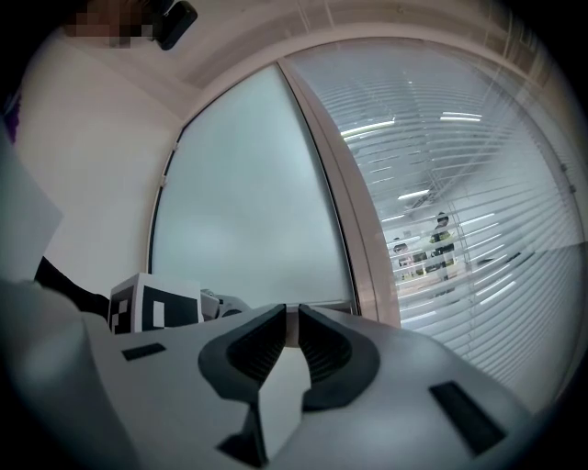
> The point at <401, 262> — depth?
It's 7 in away.
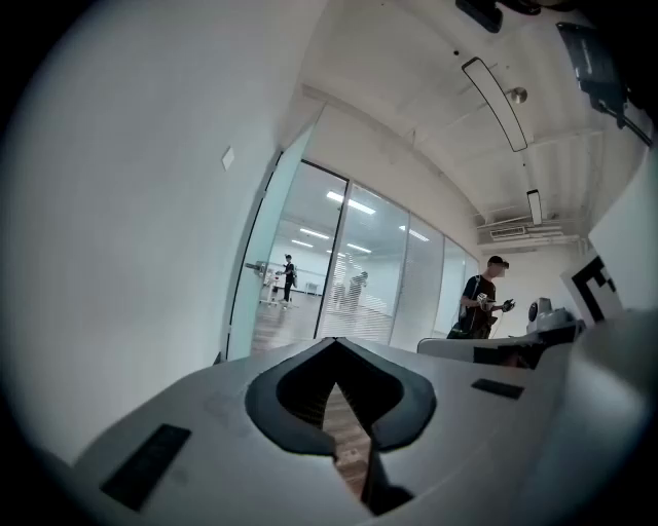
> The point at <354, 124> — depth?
It's 73 in away.
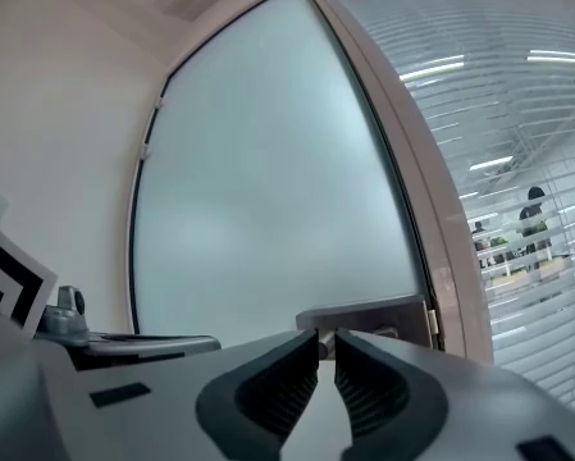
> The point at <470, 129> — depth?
It's 7 in away.
